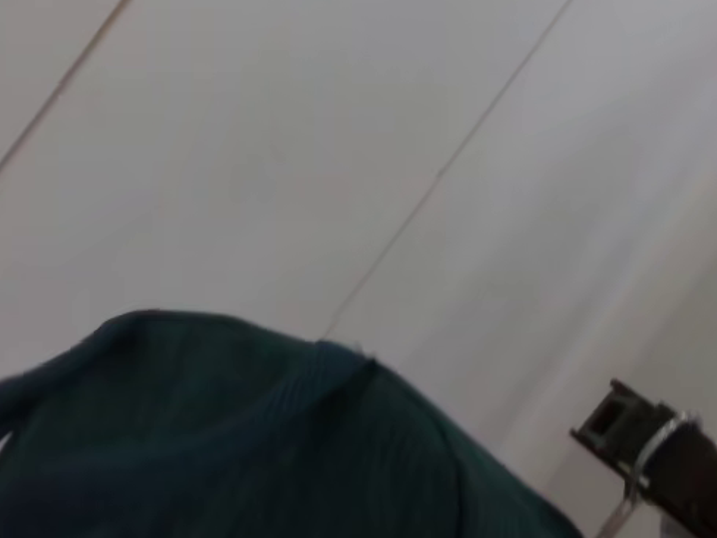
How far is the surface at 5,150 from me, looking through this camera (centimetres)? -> Approx. 42.9 cm.
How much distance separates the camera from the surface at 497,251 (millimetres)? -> Approx. 950 mm.
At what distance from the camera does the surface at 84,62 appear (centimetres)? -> Approx. 43.6 cm.
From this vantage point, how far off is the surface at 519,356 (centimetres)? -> Approx. 120.8 cm.
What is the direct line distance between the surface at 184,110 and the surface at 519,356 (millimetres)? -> Approx. 801 mm.
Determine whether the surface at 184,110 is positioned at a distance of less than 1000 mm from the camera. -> Yes.
